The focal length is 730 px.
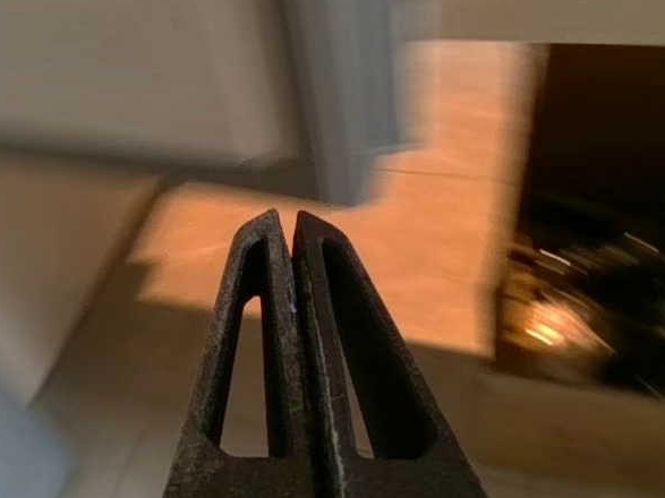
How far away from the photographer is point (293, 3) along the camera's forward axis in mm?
289

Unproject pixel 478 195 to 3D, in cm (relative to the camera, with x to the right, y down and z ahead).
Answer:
(27.0, -10.4, 146.6)

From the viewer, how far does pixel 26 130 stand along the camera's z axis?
38.9cm

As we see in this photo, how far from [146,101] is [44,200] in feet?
2.628

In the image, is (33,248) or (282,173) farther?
(33,248)

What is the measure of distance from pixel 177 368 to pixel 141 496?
0.233 meters

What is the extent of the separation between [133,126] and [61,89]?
0.130 feet

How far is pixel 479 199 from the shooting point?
1456mm

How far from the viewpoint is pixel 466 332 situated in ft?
4.184

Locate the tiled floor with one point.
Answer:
(292, 235)

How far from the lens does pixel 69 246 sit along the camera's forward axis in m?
1.148

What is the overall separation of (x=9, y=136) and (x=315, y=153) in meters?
0.182

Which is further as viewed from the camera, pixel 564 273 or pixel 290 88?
pixel 564 273

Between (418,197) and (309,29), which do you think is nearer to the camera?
(309,29)

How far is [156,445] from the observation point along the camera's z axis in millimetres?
1183

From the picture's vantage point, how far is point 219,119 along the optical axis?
1.127 ft

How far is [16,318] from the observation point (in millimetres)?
1045

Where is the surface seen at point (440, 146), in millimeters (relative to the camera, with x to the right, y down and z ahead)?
(209, -209, 1549)
